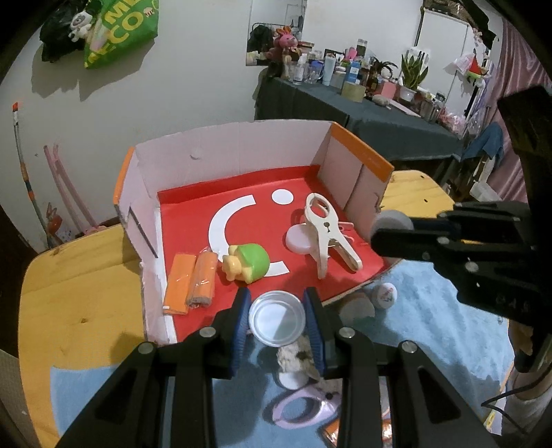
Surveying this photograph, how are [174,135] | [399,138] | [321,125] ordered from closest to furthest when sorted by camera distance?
[174,135]
[321,125]
[399,138]

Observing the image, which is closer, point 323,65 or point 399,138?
point 399,138

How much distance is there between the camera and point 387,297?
209mm

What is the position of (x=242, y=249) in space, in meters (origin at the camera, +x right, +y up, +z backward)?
(-0.034, -0.010, -0.204)

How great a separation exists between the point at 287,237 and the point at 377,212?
0.120 meters

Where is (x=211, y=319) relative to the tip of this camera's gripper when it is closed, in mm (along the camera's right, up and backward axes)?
(-63, -43, -58)

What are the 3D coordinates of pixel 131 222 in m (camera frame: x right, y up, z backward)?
(-0.139, 0.016, -0.168)

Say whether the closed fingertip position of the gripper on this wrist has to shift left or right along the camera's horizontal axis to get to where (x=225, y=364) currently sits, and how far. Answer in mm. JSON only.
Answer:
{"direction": "left", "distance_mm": 19}

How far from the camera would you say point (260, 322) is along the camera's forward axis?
106 mm

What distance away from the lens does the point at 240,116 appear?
101.0 centimetres

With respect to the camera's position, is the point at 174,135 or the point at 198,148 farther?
the point at 198,148

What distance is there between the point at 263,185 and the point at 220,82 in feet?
2.884

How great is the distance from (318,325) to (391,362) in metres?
0.035

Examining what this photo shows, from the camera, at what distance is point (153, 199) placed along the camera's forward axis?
0.831ft

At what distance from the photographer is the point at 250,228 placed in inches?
10.51

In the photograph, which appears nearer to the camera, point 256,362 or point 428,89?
point 256,362

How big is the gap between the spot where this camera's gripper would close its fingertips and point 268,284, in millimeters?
89

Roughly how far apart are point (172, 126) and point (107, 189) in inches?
20.59

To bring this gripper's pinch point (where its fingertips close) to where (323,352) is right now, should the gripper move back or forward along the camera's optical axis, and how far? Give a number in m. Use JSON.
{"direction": "back", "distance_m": 0.060}

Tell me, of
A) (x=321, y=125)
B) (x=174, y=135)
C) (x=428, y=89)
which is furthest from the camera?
(x=428, y=89)

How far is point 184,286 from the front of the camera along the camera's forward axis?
0.650 feet

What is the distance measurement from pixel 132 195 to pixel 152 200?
83 millimetres

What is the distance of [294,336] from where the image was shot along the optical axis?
10.5 cm

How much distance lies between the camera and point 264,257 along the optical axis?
212mm

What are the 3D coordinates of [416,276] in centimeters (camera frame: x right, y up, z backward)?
(19.2, -5.1, -24.0)

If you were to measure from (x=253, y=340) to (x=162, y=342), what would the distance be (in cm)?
8.6

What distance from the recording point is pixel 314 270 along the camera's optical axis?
9.22 inches
